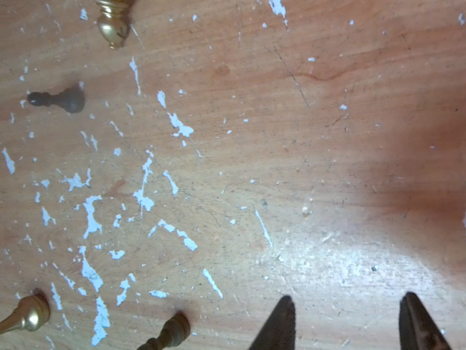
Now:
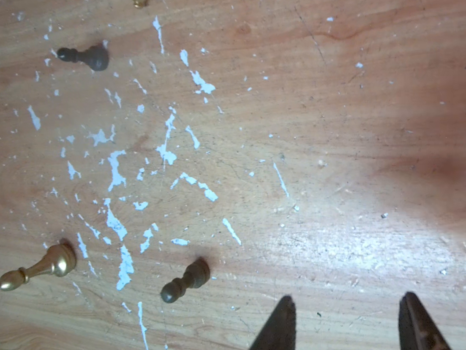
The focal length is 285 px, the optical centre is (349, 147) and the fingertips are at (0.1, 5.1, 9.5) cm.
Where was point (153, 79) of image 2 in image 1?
[130, 121]
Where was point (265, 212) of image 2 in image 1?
[248, 263]
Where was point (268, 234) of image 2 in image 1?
[251, 287]
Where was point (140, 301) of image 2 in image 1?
out of view
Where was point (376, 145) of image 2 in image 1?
[363, 192]
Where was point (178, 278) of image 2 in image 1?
[154, 337]
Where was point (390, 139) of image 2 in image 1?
[378, 185]
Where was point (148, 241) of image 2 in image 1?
[125, 292]
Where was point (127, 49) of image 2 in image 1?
[103, 90]
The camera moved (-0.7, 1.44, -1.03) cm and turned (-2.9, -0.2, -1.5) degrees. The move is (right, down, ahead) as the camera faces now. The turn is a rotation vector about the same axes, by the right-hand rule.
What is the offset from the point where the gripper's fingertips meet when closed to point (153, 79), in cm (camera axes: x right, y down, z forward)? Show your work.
Same point in image 1: (130, 121)
Lens distortion: small
Without the rotation = (130, 121) rotated by (2.9, 0.2, 1.5) degrees = (131, 101)
Shift in x = 131 - 153 = -22 px
Pixels from centre = 131 - 349 = -218 px
Depth = (focal length * move right - pixels from centre * move ahead) / shift = (285 * (-0.7) - (-218) * (-1.03)) / (-22) = (-199.5 - 224.54) / (-22) = -424.04 / (-22) = 19.3 cm
Right of the camera: about -13.3 cm
Down from the camera: about -4.3 cm
Offset = (right, down, depth) - fingertips = (-13.3, -4.3, 19.3) - (0.1, 5.1, 9.5) = (-13.4, -9.4, 9.8) cm
Between the fingers? no
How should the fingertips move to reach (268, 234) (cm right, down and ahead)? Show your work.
Same point in image 1: (251, 287)
Lens distortion: small, but non-square pixels can throw off triangulation
Depth: about 17.7 cm
Right of the camera: about -5.1 cm
Down from the camera: about 5.0 cm
Offset = (right, down, depth) - fingertips = (-5.1, 5.0, 17.7) - (0.1, 5.1, 9.5) = (-5.2, -0.1, 8.2) cm
Between the fingers? no
